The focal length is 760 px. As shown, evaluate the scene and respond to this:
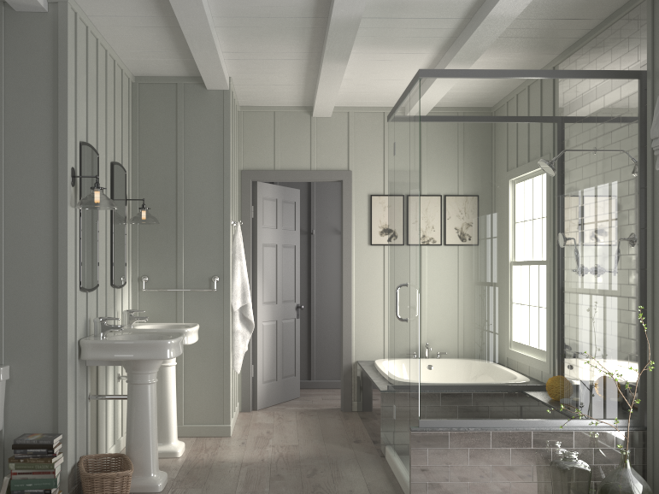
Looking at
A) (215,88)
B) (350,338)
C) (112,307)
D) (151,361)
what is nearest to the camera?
(151,361)

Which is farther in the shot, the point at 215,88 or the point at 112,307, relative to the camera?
the point at 215,88

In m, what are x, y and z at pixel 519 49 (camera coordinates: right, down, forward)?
(1.28, -1.33, 5.19)

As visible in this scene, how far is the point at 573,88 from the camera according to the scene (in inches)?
162

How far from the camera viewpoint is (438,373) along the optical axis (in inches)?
159

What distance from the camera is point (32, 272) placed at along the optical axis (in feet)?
13.1

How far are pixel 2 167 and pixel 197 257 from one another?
2015mm

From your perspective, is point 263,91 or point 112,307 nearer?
point 112,307

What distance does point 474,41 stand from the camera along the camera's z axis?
15.3 ft

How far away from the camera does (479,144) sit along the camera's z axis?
4078 millimetres

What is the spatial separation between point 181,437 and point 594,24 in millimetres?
4071

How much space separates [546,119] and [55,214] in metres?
2.68

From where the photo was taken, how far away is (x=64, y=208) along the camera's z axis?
158 inches

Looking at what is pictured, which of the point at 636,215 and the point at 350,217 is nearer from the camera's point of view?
the point at 636,215

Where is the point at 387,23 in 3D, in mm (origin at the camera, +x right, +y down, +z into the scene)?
(349, -1346, 4615)

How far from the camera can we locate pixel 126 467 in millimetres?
4224

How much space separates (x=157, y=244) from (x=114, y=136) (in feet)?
3.22

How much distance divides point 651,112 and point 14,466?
12.3 ft

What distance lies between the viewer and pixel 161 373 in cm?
517

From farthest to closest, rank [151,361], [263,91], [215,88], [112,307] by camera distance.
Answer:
[263,91] > [215,88] > [112,307] > [151,361]

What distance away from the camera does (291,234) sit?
746 centimetres

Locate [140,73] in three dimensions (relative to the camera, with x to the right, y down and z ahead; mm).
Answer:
(-1439, -1318, 5739)

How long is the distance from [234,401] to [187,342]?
146 centimetres
